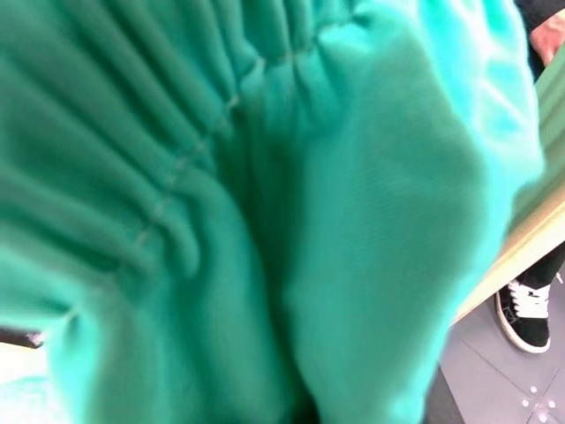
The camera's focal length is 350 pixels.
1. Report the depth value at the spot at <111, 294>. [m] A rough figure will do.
0.07 metres
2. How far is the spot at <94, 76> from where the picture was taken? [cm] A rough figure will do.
6 centimetres
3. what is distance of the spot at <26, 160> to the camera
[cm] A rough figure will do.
6 centimetres
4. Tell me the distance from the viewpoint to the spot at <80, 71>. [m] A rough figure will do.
0.06 metres
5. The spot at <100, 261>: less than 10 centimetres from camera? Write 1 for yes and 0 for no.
1
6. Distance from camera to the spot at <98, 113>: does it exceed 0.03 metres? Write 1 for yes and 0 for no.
1
